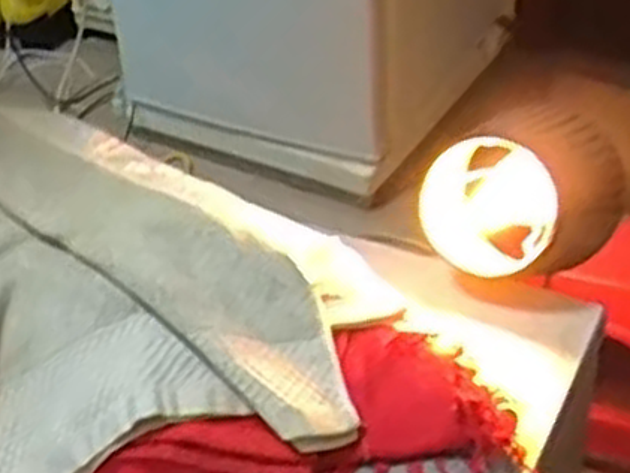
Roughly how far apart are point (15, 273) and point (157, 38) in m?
1.077

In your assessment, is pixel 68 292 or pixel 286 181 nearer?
pixel 68 292

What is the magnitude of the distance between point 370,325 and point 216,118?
113.0 centimetres

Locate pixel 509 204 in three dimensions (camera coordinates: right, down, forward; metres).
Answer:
(0.161, -0.027, 0.923)

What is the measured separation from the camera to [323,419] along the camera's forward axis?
0.681 m

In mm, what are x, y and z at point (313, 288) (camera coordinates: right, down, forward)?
(-1, 35, 745)

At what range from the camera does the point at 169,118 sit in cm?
188.0

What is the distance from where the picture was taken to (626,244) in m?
1.147

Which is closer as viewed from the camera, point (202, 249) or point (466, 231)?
point (202, 249)

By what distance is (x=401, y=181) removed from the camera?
1.704 meters

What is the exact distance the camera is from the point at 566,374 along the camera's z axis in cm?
87.3

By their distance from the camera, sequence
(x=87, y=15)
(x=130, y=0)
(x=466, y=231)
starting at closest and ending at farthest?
(x=466, y=231) < (x=130, y=0) < (x=87, y=15)

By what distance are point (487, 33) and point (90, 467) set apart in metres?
1.546

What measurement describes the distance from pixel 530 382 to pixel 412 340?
0.196 meters

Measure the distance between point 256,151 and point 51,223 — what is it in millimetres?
1083

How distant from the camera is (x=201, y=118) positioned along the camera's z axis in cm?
185.2

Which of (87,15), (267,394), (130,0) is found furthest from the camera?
(87,15)

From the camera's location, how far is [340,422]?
687mm

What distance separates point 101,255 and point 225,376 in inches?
4.99

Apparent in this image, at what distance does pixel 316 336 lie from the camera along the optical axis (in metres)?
0.722

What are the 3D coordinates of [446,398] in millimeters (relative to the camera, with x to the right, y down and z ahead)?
(80, 99, 680)

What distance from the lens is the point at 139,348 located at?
720mm

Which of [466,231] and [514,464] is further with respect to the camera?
[466,231]
